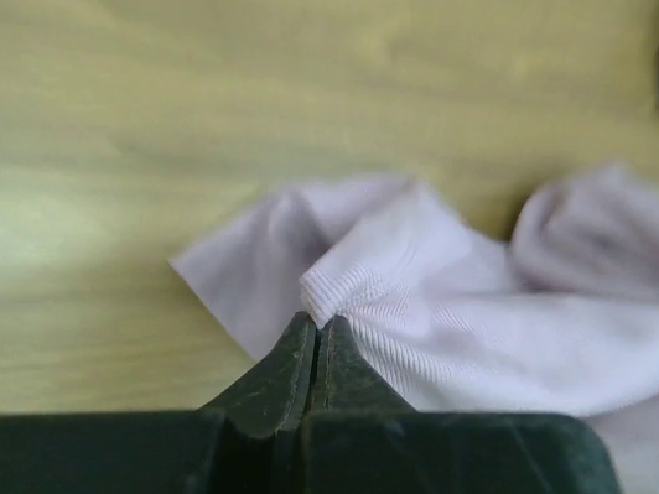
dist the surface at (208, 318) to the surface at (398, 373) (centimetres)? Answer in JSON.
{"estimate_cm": 12.0}

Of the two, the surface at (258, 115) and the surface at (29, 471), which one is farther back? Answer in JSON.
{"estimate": "surface at (258, 115)"}

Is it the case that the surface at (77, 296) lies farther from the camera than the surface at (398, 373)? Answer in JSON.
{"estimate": true}

